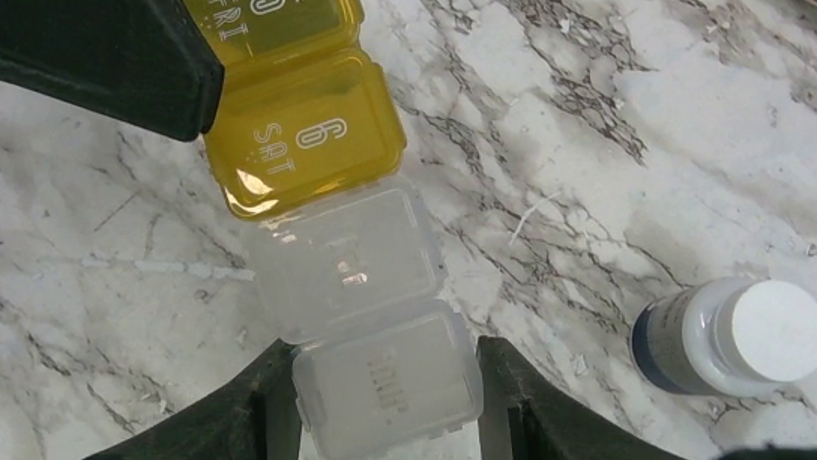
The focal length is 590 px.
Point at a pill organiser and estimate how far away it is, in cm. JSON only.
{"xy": [349, 269], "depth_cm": 12.8}
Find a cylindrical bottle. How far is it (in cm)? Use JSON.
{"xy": [733, 337], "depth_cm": 21.9}
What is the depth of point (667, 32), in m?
0.34
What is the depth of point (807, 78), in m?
0.34
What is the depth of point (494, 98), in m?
0.33
